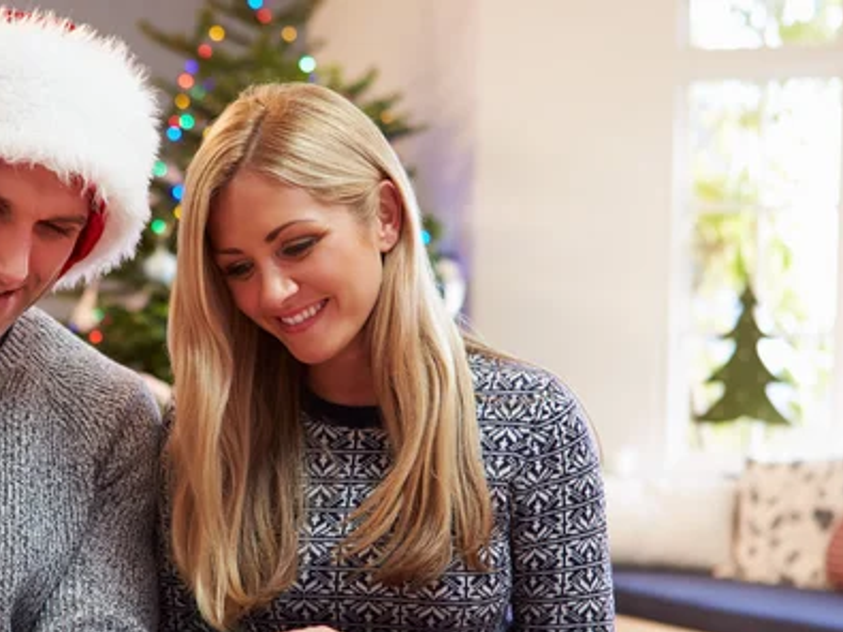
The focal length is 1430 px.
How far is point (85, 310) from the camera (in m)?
5.33
